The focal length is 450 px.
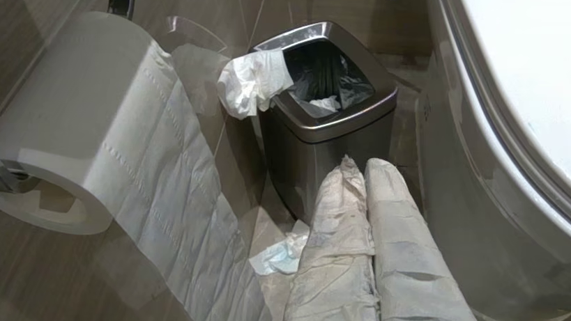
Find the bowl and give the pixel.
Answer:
[499,223]

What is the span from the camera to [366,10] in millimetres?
1086

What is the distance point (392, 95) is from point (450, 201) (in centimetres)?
22.6

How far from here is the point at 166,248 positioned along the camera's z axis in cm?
26.9

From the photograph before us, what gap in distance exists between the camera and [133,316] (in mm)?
428

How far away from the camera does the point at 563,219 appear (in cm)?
37.0

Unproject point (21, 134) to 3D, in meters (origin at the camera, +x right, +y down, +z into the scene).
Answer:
(-0.109, -0.010, 0.197)

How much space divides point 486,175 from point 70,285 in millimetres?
393

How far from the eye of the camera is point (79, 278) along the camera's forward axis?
13.52 inches

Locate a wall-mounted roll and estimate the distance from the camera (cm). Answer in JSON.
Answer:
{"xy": [81, 140], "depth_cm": 20.5}

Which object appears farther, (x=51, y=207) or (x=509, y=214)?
(x=509, y=214)

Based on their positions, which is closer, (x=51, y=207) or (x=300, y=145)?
(x=51, y=207)

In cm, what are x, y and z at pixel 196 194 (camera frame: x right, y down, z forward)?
(-6.1, 2.4, 31.6)

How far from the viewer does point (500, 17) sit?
0.489 meters

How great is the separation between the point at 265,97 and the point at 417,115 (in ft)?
1.546

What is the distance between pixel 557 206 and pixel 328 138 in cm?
32.2

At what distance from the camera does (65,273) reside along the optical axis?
32.9 cm

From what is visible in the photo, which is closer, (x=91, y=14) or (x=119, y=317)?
(x=91, y=14)

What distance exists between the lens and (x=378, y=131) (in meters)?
0.667
